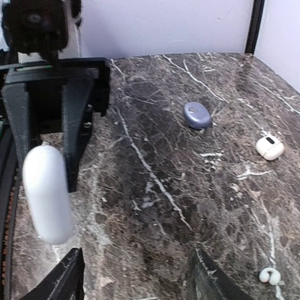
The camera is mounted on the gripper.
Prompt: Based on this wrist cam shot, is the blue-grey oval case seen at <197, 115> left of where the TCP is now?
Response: no

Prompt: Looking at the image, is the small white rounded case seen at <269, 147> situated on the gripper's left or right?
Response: right

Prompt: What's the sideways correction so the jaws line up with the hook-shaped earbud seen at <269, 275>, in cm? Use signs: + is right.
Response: 16.4

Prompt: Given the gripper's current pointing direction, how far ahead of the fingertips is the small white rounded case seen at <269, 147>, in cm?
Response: 22.5

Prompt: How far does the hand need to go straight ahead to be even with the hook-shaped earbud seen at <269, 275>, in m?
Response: 0.051

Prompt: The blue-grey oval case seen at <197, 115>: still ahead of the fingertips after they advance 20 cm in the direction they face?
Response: yes

